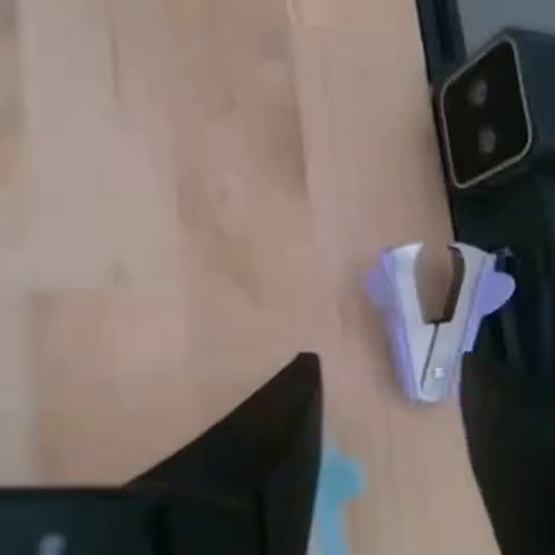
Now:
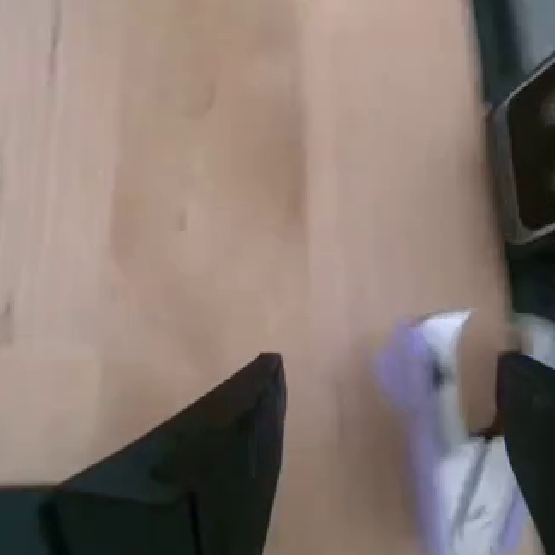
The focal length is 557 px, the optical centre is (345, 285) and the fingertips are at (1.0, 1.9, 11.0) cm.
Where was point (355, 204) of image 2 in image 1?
[341, 171]
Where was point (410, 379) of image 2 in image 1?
[385, 289]
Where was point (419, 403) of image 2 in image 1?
[393, 304]
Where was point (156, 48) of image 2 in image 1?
[187, 65]
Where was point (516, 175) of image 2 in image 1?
[450, 143]
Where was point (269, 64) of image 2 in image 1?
[271, 69]
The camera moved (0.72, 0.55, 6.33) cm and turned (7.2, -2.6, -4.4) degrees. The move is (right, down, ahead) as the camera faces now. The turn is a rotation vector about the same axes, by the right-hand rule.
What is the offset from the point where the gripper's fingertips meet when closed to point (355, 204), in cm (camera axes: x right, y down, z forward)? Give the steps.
Same point in image 1: (341, 171)
Lens distortion: small
With the camera's turn undone = (341, 171) rotated by (-7.2, 2.6, 4.4) degrees = (372, 243)
Parallax in y = 243 − 204 = 39 px
Pixels from centre = 243 − 285 = -42 px
Depth = (focal length × move down − pixels from centre × move ahead) ÷ parallax = (557 × 0.55 − (-42) × 6.33) ÷ 39 = (306.35 − (-265.86)) ÷ 39 = 572.21 ÷ 39 = 14.7 cm
Right of the camera = (x − centre x) × depth ÷ focal length = (355 − 345) × 14.7 ÷ 557 = 0.3 cm
Down from the camera = (y − centre y) × depth ÷ focal length = (204 − 285) × 14.7 ÷ 557 = -2.1 cm
Offset = (right, down, depth) − fingertips = (0.3, -2.1, 14.7) − (1.0, 1.9, 11.0) = (-0.7, -4.0, 3.7) cm
Between the fingers? no
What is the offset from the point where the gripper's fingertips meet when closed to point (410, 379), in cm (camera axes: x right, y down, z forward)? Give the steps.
Same point in image 1: (385, 289)
Lens distortion: small
With the camera's turn undone = (385, 289) rotated by (-7.2, 2.6, 4.4) degrees = (408, 364)
Parallax in y = 364 − 379 = -15 px
Pixels from centre = 364 − 285 = 79 px
Depth = (focal length × move down − pixels from centre × move ahead) ÷ parallax = (557 × 0.55 − 79 × 6.33) ÷ (-15) = (306.35 − 500.07) ÷ (-15) = -193.72 ÷ (-15) = 12.9 cm
Right of the camera = (x − centre x) × depth ÷ focal length = (410 − 345) × 12.9 ÷ 557 = 1.5 cm
Down from the camera = (y − centre y) × depth ÷ focal length = (379 − 285) × 12.9 ÷ 557 = 2.2 cm
Offset = (right, down, depth) − fingertips = (1.5, 2.2, 12.9) − (1.0, 1.9, 11.0) = (0.5, 0.3, 1.9) cm
Between the fingers? no
